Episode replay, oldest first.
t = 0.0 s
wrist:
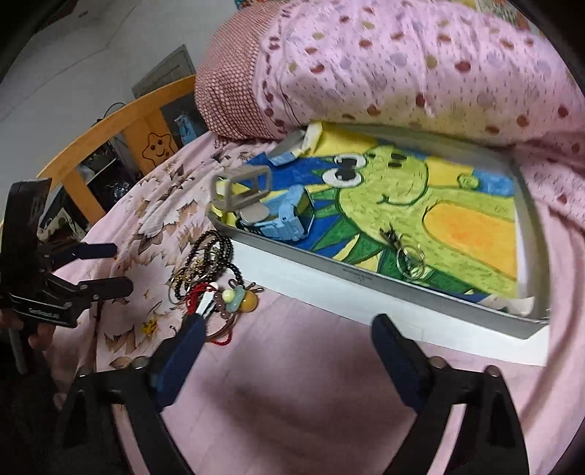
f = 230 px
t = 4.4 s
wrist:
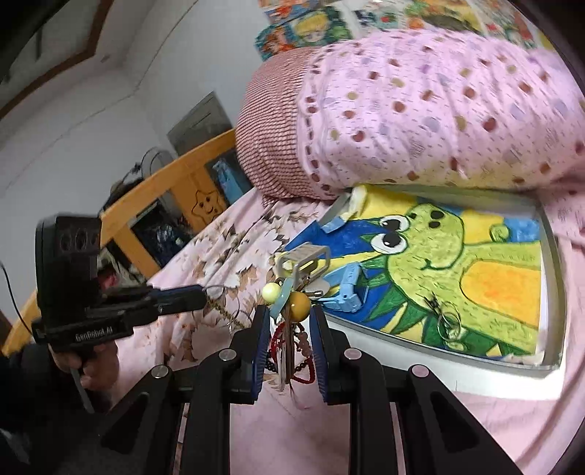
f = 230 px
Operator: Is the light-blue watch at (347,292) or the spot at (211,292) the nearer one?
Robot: That would be the light-blue watch at (347,292).
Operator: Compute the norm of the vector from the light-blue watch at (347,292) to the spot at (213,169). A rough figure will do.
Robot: 171 centimeters or so.
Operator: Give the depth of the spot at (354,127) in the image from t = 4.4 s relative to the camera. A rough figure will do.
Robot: The camera is 27 centimeters from the spot at (354,127) in the image from t = 4.4 s.
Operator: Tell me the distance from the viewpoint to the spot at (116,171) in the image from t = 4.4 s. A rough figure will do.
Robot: 154 centimeters.
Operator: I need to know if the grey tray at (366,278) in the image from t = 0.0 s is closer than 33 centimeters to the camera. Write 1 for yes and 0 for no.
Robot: 1
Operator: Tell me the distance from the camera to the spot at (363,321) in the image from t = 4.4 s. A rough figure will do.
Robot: Its depth is about 23 centimeters.
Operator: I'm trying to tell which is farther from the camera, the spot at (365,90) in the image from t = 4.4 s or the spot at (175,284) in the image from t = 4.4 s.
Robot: the spot at (175,284) in the image from t = 4.4 s
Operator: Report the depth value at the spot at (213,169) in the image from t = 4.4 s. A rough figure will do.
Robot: The depth is 162 centimeters.
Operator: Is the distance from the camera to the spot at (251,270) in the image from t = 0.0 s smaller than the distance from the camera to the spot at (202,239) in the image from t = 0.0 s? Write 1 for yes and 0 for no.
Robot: 1
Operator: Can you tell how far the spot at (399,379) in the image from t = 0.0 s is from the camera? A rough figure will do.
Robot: Roughly 7 centimeters.
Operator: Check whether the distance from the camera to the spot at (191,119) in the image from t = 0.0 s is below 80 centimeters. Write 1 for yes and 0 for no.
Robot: 0
